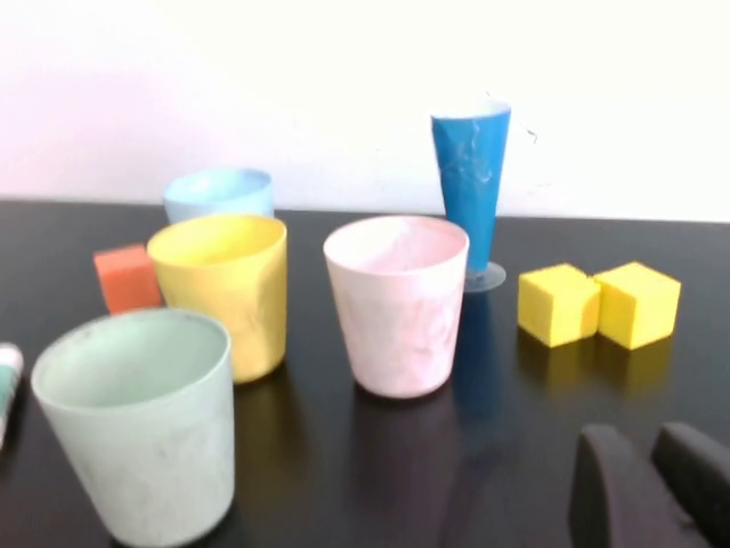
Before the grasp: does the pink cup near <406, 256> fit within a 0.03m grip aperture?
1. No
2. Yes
1
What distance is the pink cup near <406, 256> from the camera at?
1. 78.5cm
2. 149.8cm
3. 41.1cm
3
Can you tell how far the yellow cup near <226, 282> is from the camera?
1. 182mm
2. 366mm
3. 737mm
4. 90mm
2
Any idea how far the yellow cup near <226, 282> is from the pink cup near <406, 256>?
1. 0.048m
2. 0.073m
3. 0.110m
3
